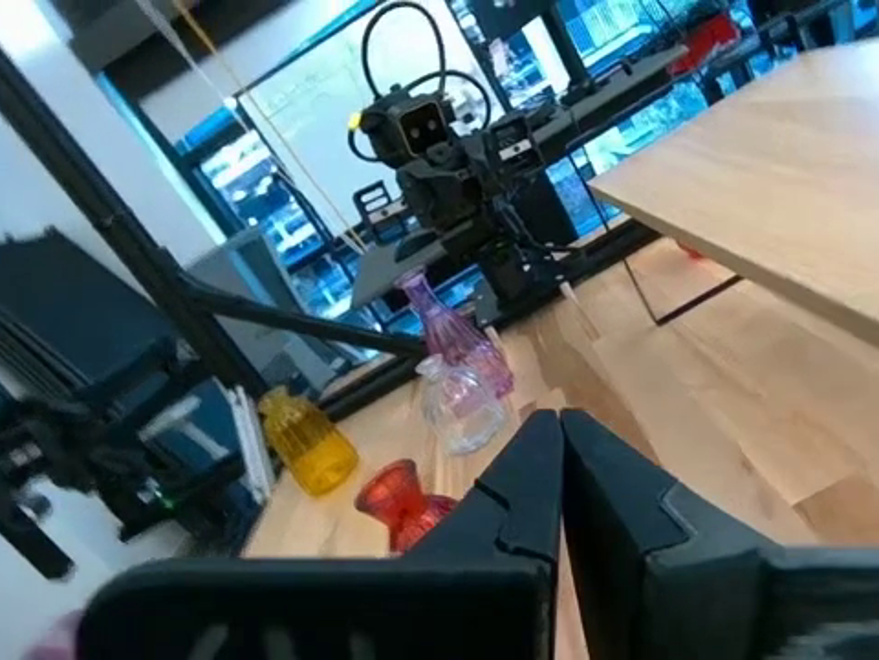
<question>Robot, is the small red vase at (392, 501) under 340mm from your finger tips?
(A) Yes
(B) No</question>
<answer>(A) Yes</answer>
